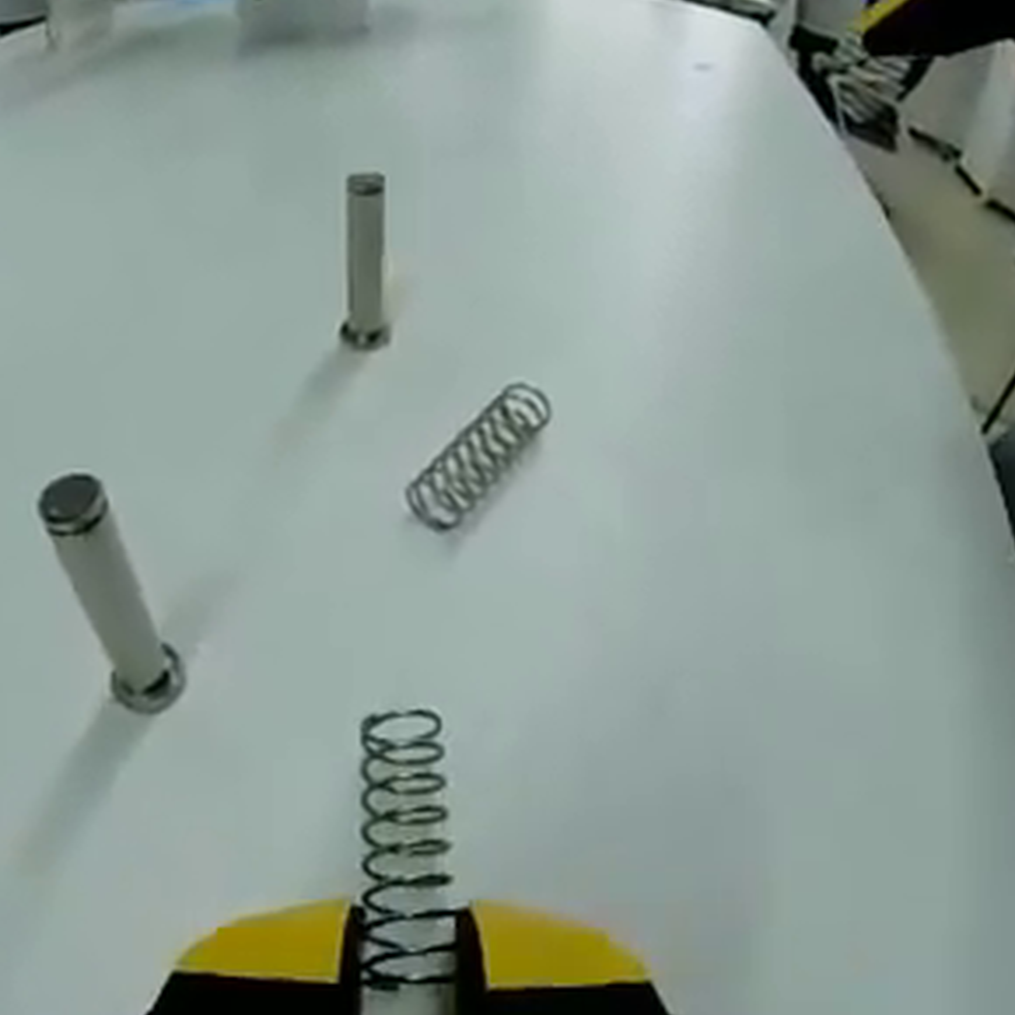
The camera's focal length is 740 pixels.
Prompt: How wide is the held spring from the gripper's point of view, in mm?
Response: About 17 mm.

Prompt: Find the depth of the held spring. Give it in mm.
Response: It's roughly 138 mm from the lens.

